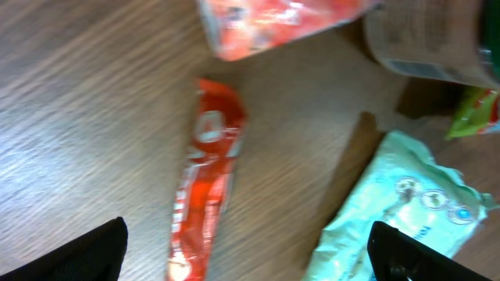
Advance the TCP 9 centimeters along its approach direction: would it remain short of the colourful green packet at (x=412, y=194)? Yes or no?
No
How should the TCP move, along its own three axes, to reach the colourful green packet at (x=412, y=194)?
3.8 inches to the right, 0.8 inches down, 2.0 inches forward
